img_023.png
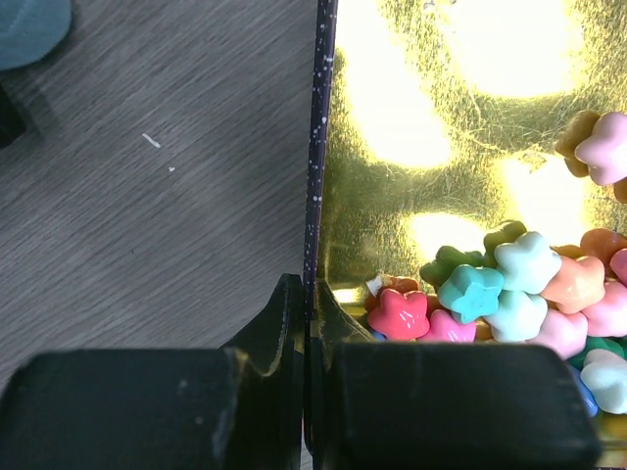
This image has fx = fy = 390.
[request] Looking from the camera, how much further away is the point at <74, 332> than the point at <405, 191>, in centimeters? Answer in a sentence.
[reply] From the viewpoint, the point at <74, 332> is farther than the point at <405, 191> by approximately 7.3 cm.
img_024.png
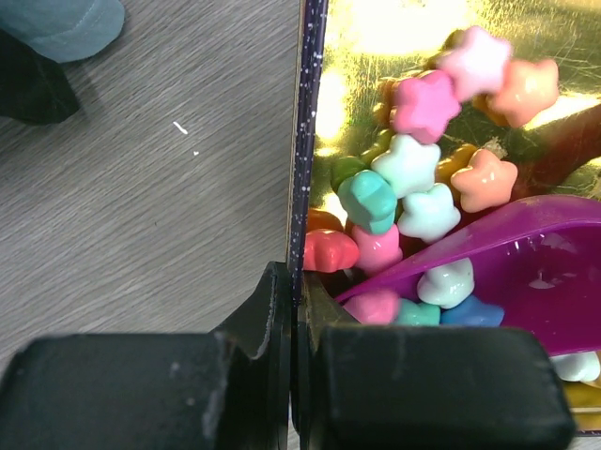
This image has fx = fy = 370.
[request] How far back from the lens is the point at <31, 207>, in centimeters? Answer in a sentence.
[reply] Relative to the camera, the point at <31, 207> sits at a depth of 23.6 cm.
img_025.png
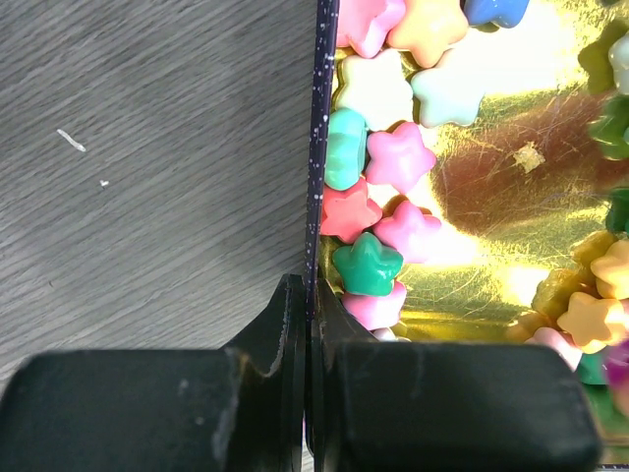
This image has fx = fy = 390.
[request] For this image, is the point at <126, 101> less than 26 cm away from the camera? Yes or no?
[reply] yes
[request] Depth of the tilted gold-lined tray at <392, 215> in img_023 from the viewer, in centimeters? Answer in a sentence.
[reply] The tilted gold-lined tray at <392, 215> in img_023 has a depth from the camera of 14.7 cm.
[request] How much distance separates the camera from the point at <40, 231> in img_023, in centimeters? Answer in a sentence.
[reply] From where the picture was taken, the point at <40, 231> in img_023 is about 20.9 cm away.
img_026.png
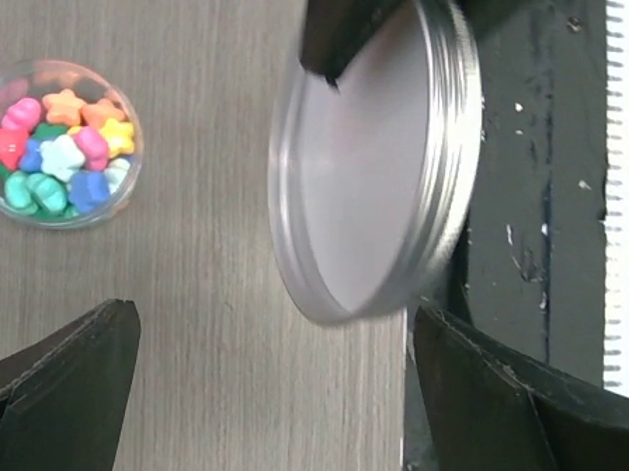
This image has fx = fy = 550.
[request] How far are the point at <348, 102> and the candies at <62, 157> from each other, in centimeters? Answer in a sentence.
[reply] From the point at <348, 102> to the candies at <62, 157> it is 19.7 cm.
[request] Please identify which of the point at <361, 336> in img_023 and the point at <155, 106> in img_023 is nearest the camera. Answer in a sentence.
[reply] The nearer to the camera, of the point at <361, 336> in img_023 and the point at <155, 106> in img_023, is the point at <361, 336> in img_023.
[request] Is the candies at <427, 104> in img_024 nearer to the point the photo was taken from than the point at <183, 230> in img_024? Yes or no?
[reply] yes
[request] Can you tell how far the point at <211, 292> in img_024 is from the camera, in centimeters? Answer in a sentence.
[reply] The camera is separated from the point at <211, 292> in img_024 by 22.2 cm.
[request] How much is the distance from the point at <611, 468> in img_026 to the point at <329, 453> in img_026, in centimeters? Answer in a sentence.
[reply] The point at <329, 453> in img_026 lies at a distance from the point at <611, 468> in img_026 of about 30.2 cm.
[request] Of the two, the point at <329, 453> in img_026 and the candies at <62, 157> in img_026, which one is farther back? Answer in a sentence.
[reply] Of the two, the point at <329, 453> in img_026 and the candies at <62, 157> in img_026, the farther is the point at <329, 453> in img_026.
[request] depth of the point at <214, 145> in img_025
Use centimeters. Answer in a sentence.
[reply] The point at <214, 145> in img_025 has a depth from the camera of 13.9 cm.
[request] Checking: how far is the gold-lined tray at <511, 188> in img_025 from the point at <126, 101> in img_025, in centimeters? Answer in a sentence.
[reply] distance from the gold-lined tray at <511, 188> in img_025 to the point at <126, 101> in img_025 is roughly 14.1 cm
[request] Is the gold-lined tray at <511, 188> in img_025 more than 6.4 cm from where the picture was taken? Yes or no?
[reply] yes
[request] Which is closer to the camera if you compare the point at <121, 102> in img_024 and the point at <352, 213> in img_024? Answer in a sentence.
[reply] Between the point at <121, 102> in img_024 and the point at <352, 213> in img_024, the one that comes first in depth is the point at <352, 213> in img_024.
